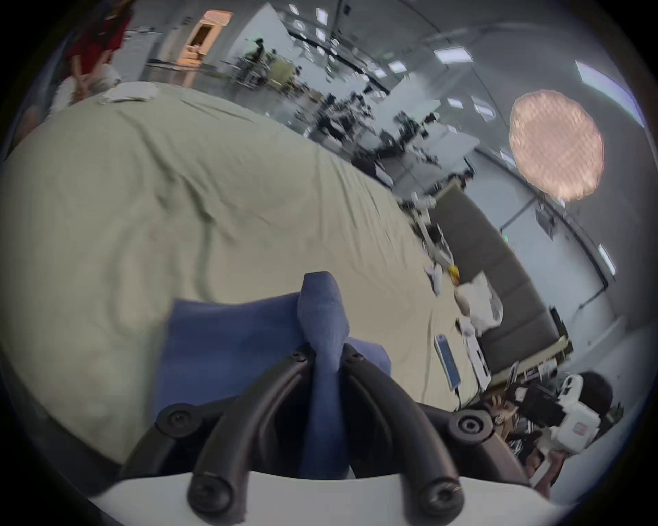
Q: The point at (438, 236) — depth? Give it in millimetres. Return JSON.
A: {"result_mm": 856}
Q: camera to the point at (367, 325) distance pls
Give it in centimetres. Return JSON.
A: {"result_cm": 31.7}
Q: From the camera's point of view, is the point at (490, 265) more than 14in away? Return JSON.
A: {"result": true}
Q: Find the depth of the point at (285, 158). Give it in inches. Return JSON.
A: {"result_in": 20.6}
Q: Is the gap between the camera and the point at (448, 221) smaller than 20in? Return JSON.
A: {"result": false}
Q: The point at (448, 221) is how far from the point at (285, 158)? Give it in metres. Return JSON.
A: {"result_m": 1.002}
